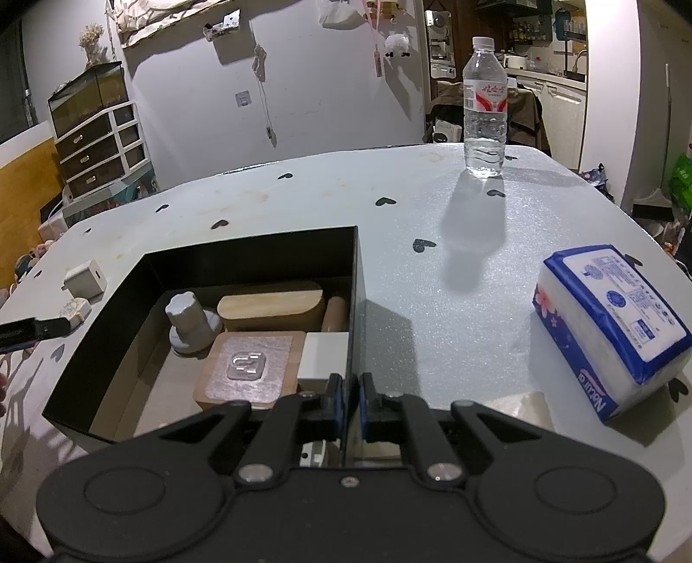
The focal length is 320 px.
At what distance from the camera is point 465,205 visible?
379 millimetres

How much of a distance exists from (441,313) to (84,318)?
0.41 m

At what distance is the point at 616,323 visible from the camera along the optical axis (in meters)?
0.15

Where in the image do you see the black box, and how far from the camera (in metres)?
[242,264], 0.251 metres

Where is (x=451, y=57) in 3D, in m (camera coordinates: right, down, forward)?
(0.958, -2.357, 2.363)

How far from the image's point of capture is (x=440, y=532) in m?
0.04

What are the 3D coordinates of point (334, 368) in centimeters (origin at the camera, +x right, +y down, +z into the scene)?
(-1.1, 4.1, 19.1)

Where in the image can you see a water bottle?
[484,108]

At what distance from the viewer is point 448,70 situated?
8.162ft

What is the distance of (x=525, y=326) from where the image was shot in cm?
22.6

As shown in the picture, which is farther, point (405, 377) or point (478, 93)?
point (478, 93)

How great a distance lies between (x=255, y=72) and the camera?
90.6cm

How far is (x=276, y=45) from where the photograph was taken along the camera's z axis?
2.766 ft

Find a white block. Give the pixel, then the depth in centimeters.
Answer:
[323,358], 19.9 centimeters

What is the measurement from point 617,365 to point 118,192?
1323 millimetres

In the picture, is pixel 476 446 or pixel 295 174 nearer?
pixel 476 446

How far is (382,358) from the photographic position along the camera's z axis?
0.733 feet

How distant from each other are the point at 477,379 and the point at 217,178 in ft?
2.06

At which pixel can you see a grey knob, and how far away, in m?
(189,319), 0.234 m

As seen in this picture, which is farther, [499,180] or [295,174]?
[295,174]

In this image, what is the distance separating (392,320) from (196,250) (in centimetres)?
17.0
